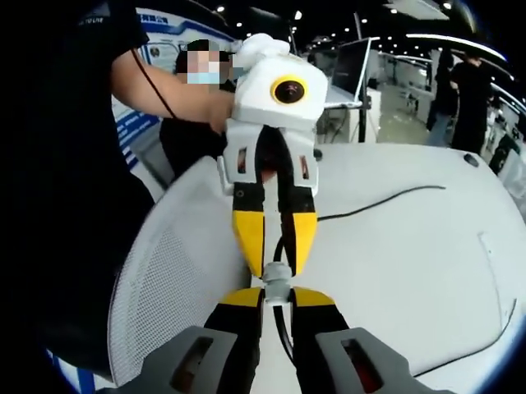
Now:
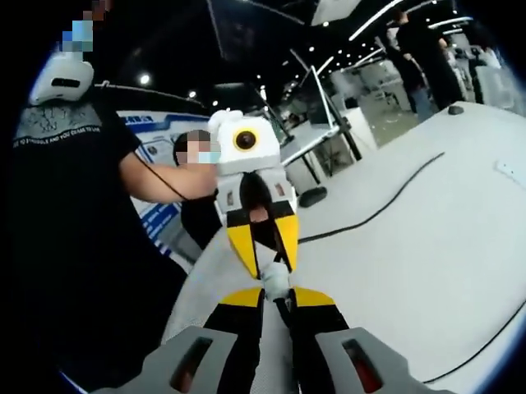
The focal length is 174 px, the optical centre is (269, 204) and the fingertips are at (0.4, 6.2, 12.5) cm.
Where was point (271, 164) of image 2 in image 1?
[304, 128]
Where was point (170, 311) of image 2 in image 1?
[129, 248]
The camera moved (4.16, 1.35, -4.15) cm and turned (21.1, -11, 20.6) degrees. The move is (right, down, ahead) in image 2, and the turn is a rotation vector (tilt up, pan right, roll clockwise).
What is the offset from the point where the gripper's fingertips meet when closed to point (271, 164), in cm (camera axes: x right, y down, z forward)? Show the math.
In image 1: (304, 128)
Lens distortion: small
With the camera's turn undone = (304, 128) rotated by (-21.1, 11, -20.6) degrees = (318, 181)
Shift in x = 318 - 271 = 47 px
Pixels from centre = 318 - 269 = 49 px
Depth = (focal length * move right - pixels from centre * move ahead) / shift = (174 * 4.16 - 49 * (-4.15)) / 47 = (723.84 - (-203.35)) / 47 = 927.19 / 47 = 19.7 cm
Right of the camera = (x - centre x) * depth / focal length = (271 - 269) * 19.7 / 174 = 0.2 cm
Down from the camera = (y - centre y) * depth / focal length = (164 - 204) * 19.7 / 174 = -4.5 cm
From the fingertips = (right, down, depth) - fingertips = (0.2, -4.5, 19.7) - (0.4, 6.2, 12.5) = (-0.2, -10.7, 7.2) cm
Between the fingers? no
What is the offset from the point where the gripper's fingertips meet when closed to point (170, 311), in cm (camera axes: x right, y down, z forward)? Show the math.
In image 1: (129, 248)
Lens distortion: too large to triangulate
Depth: about 20.4 cm
Right of the camera: about -15.8 cm
Down from the camera: about 17.0 cm
From the fingertips = (right, down, depth) - fingertips = (-15.8, 17.0, 20.4) - (0.4, 6.2, 12.5) = (-16.2, 10.8, 7.9) cm
Between the fingers? no
